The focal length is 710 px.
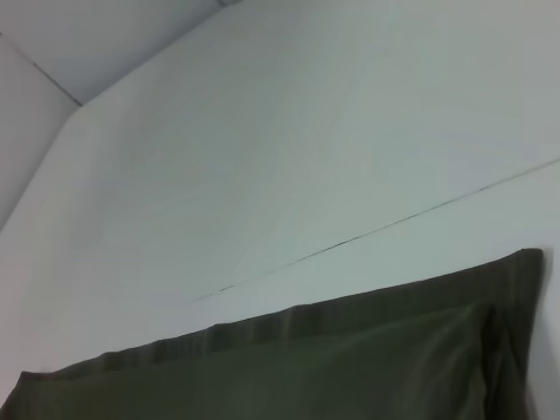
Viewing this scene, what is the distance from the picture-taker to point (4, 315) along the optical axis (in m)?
0.888

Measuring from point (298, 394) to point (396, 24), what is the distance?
1.254 ft

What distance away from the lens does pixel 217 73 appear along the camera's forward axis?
919 mm

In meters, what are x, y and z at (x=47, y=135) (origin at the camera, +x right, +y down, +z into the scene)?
(-0.401, -0.129, 1.262)

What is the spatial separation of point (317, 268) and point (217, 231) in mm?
164

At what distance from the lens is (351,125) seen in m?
0.600

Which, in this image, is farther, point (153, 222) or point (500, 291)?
point (153, 222)

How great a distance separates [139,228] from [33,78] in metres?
0.618

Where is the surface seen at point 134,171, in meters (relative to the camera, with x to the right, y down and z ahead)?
(-0.179, -0.047, 0.892)

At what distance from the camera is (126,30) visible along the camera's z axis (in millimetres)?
1166

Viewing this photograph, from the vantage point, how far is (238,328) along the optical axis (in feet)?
1.702

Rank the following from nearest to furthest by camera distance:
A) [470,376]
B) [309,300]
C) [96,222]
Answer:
[470,376]
[309,300]
[96,222]

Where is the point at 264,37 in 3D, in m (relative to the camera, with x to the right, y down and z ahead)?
(-0.019, -0.213, 0.887)

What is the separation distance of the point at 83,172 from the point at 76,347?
404mm

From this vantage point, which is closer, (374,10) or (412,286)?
(412,286)

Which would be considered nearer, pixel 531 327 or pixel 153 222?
pixel 531 327

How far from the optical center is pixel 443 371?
0.361 meters

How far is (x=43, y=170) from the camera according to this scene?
3.923 ft

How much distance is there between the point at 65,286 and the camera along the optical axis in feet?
2.669

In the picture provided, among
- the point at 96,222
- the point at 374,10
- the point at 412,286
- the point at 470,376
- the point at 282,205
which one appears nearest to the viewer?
the point at 470,376

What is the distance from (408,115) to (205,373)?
247mm

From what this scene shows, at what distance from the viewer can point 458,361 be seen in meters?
0.358

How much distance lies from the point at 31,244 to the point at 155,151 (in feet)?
0.788
